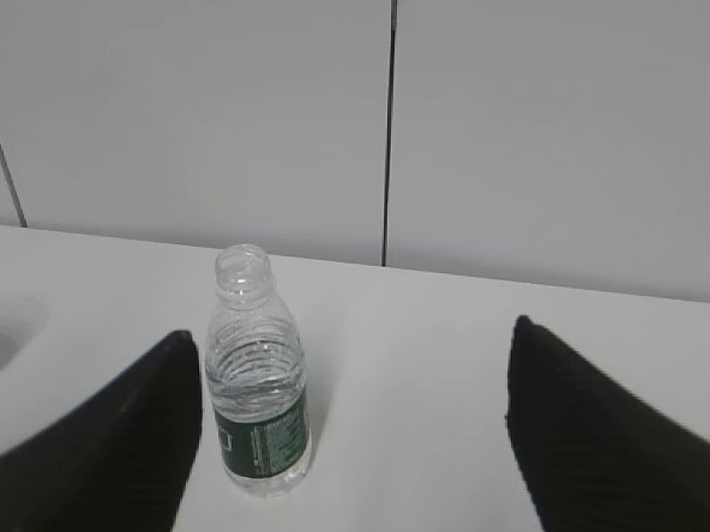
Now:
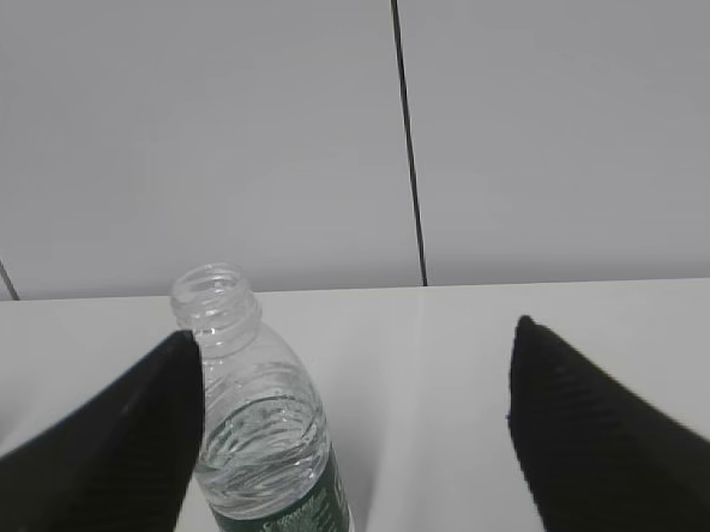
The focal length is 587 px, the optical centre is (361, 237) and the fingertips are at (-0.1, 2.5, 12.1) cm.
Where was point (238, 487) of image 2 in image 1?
[237, 398]
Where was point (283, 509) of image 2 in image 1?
[269, 419]
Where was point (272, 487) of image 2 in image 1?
[263, 402]
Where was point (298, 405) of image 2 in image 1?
[287, 350]
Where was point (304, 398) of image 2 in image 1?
[292, 346]
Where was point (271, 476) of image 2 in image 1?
[263, 395]
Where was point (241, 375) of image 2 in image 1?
[252, 323]
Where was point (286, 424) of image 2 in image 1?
[277, 362]
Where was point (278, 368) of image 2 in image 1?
[279, 322]
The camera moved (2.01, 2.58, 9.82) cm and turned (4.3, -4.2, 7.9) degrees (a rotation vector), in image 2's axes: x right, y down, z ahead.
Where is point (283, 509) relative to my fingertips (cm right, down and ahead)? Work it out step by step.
In image 1: (269, 419)
Lens distortion: small
With the camera's turn undone = (269, 419) rotated by (-4.3, 4.2, -7.9) degrees = (340, 475)
Parallax in x = 340 - 283 = 57 px
Pixels from centre = 340 - 361 = -21 px
Depth = (focal length · move right - pixels from centre · move ahead) / parallax = (587 · 2.01 - (-21) · 9.82) / 57 = (1179.87 - (-206.22)) / 57 = 1386.09 / 57 = 24.3 cm
Right of the camera = (x - centre x) · depth / focal length = (283 - 361) · 24.3 / 587 = -3.2 cm
Down from the camera = (y - centre y) · depth / focal length = (509 - 237) · 24.3 / 587 = 11.3 cm
Offset = (right, down, depth) - fingertips = (-3.2, 11.3, 24.3) - (-0.1, 2.5, 12.1) = (-3.1, 8.8, 12.2) cm
Between the fingers? no
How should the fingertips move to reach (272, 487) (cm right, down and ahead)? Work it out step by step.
In image 1: (263, 402)
Lens distortion: small
With the camera's turn undone = (263, 402) rotated by (-4.3, 4.2, -7.9) degrees = (332, 458)
Parallax in x = 332 - 272 = 60 px
Pixels from centre = 332 - 361 = -29 px
Depth = (focal length · move right - pixels from centre · move ahead) / parallax = (587 · 2.01 - (-29) · 9.82) / 60 = (1179.87 - (-284.78)) / 60 = 1464.65 / 60 = 24.4 cm
Right of the camera = (x - centre x) · depth / focal length = (272 - 361) · 24.4 / 587 = -3.7 cm
Down from the camera = (y - centre y) · depth / focal length = (487 - 237) · 24.4 / 587 = 10.4 cm
Offset = (right, down, depth) - fingertips = (-3.7, 10.4, 24.4) - (-0.1, 2.5, 12.1) = (-3.6, 7.9, 12.3) cm
Between the fingers? no
